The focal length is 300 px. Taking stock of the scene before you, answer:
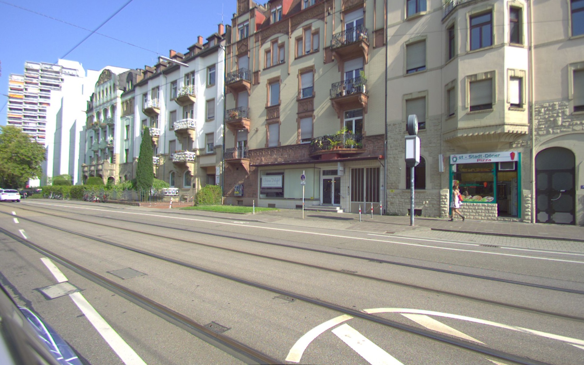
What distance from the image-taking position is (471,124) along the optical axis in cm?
1551

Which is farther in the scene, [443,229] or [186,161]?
[186,161]

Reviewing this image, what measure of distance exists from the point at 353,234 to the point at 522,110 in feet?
34.8

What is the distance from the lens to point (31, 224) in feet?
42.7

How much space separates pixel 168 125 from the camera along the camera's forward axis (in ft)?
121

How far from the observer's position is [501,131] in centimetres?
1474

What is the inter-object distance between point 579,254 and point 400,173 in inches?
418

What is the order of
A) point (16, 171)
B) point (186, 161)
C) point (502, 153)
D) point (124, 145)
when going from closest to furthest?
point (502, 153) → point (186, 161) → point (124, 145) → point (16, 171)

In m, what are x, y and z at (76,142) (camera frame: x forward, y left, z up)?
(59.94, 41.65, 7.45)

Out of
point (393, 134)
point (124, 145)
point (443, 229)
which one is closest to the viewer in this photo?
point (443, 229)

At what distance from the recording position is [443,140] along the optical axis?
17223mm

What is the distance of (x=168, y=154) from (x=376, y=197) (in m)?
26.6

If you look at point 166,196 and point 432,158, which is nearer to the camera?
point 432,158

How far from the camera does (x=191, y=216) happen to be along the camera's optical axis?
20420 millimetres

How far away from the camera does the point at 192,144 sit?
32824 millimetres

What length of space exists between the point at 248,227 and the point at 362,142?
34.9 ft

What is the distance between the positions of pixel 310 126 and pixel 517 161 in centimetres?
1325

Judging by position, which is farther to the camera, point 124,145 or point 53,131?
point 53,131

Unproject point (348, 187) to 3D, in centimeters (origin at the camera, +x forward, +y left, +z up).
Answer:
(2108, -425, -40)

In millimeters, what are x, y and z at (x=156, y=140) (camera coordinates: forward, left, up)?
(37567, 16269, 4948)

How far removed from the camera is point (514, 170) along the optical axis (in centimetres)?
1562

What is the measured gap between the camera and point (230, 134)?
2935 cm

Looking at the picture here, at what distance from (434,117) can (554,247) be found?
31.9 ft
